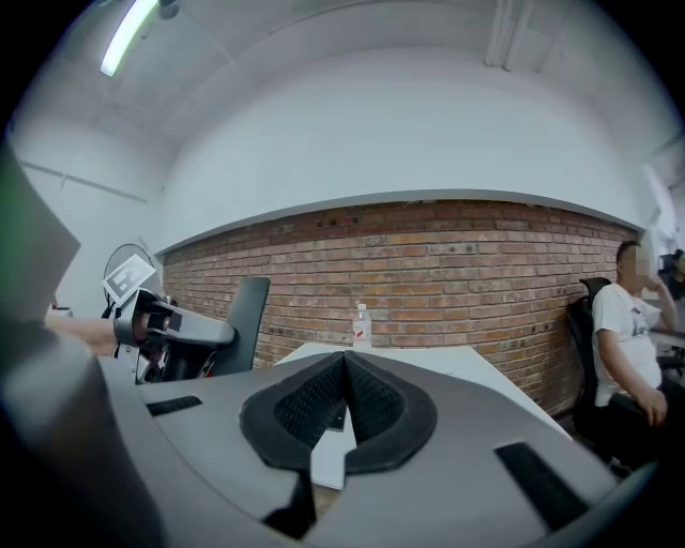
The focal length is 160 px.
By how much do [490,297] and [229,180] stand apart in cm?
167.2

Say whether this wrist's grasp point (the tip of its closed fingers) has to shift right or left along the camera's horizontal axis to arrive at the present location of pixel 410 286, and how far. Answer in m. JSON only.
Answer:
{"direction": "right", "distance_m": 0.309}

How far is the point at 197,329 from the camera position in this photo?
136mm

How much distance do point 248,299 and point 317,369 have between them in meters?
0.170

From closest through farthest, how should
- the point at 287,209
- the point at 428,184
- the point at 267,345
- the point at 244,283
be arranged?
the point at 244,283 < the point at 428,184 < the point at 287,209 < the point at 267,345

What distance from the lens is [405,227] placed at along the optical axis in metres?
0.723

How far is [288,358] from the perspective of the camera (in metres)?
0.622

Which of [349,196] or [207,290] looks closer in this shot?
[349,196]

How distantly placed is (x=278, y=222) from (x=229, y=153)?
2.578 feet

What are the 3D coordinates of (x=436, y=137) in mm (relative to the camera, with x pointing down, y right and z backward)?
(-633, 433, -566)

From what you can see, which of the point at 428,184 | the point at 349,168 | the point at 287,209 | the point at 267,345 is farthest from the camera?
the point at 267,345

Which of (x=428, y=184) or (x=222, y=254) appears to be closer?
(x=428, y=184)

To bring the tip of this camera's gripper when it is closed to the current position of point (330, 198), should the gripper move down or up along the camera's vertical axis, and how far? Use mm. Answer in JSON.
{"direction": "up", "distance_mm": 382}

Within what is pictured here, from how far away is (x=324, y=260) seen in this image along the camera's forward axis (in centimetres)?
82.2

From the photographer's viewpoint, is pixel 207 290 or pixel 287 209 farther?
pixel 207 290

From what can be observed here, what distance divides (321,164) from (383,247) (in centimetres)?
51.1

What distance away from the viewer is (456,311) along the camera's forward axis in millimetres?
633

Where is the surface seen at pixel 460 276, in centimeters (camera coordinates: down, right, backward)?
(1.9, 52.9, -64.0)

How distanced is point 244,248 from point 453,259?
1220mm

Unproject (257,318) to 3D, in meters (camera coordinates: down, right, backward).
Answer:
(0.059, -0.111, -0.189)

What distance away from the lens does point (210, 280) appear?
109.1 cm

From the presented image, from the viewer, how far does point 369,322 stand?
1.980 feet

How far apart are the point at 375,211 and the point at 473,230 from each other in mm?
488

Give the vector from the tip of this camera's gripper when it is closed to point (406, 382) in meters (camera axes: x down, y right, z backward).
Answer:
(0.000, 0.037, 0.040)

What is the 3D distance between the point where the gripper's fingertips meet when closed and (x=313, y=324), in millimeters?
759

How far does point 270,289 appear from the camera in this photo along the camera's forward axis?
0.906m

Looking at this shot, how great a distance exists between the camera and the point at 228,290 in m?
1.015
